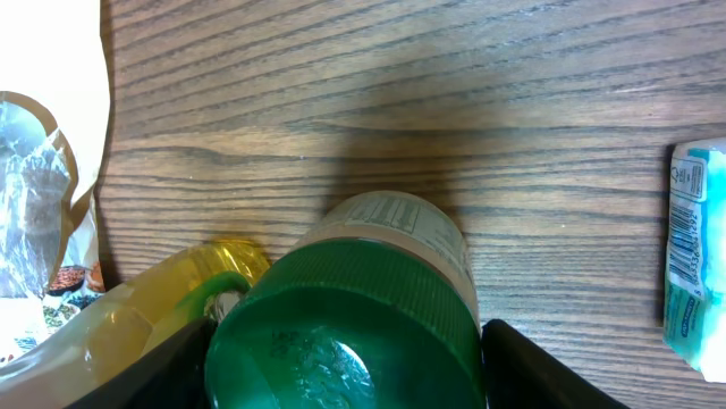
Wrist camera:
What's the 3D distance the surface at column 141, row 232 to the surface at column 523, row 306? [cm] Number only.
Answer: 19
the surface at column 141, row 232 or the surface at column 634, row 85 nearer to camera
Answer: surface at column 634, row 85
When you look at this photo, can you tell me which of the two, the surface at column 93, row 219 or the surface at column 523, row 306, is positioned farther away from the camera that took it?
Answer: surface at column 93, row 219
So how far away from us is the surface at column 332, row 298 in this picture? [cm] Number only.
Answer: 7
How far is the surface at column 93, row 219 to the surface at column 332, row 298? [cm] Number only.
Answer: 18
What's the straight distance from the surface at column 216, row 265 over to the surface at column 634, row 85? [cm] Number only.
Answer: 17
